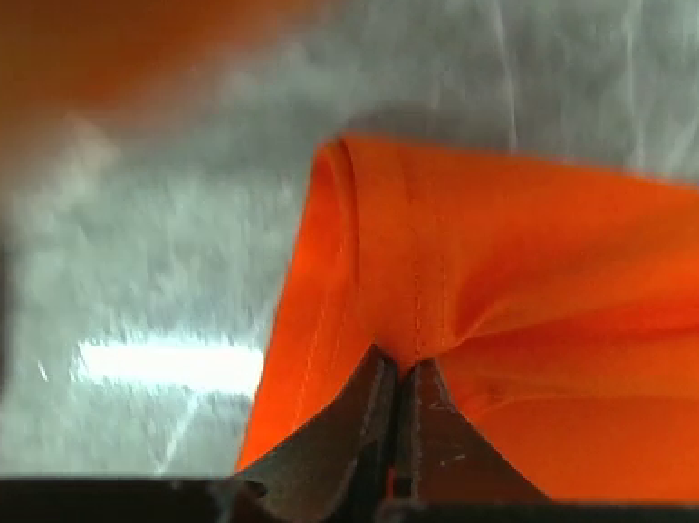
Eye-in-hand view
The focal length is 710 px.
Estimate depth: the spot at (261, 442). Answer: 19.9 cm
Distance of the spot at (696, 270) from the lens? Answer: 18.3 cm
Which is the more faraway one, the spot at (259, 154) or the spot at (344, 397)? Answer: the spot at (259, 154)
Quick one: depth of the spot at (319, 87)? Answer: 18.1 cm
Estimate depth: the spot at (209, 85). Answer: 18.1 cm
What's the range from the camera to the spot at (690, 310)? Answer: 18.9 cm
